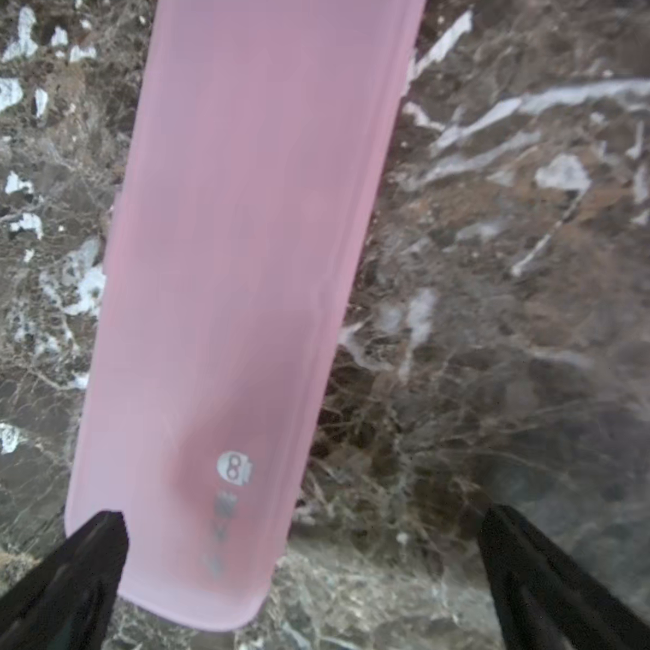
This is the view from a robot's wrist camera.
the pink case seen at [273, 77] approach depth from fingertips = 72mm.
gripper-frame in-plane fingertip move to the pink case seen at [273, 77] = Left: 8mm, up: 101mm.
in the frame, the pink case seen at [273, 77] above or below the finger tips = Above.
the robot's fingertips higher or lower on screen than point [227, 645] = Higher.
